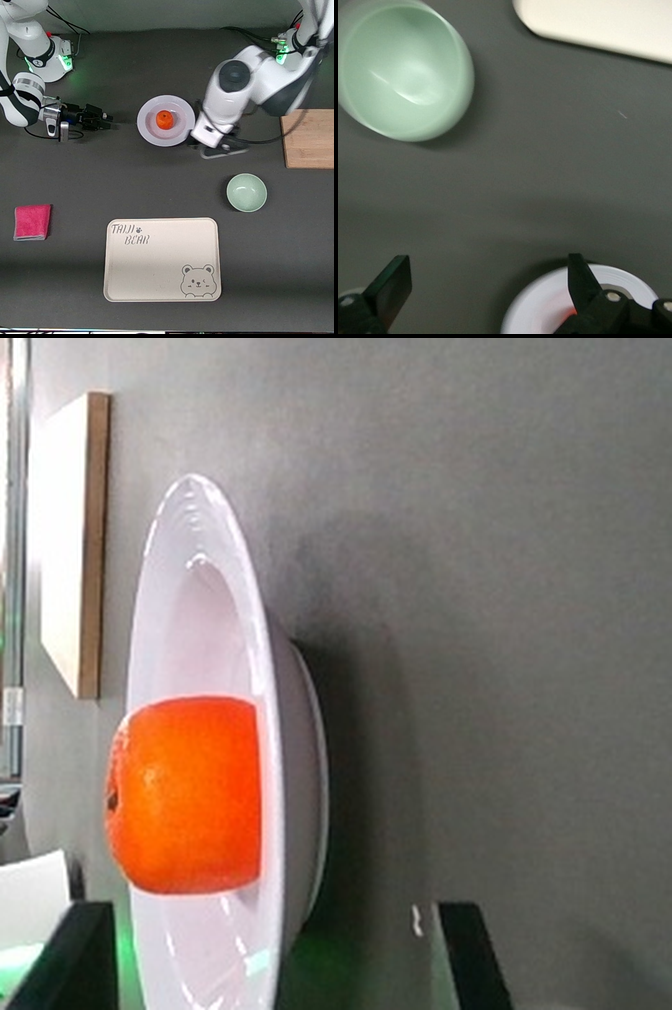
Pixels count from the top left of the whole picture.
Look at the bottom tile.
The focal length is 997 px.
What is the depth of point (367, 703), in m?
0.290
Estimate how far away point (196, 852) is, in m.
0.305
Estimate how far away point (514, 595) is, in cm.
21.9
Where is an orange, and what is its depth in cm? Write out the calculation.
Position in the image: (186, 795)
Edge pixels: (184, 698), (184, 893)
Apparent span = 893 - 698 = 195 px
Physical span ≈ 6.2 cm
Depth = focal length × physical span / apparent span = 997 × 6.2 / 195 = 31.7 cm
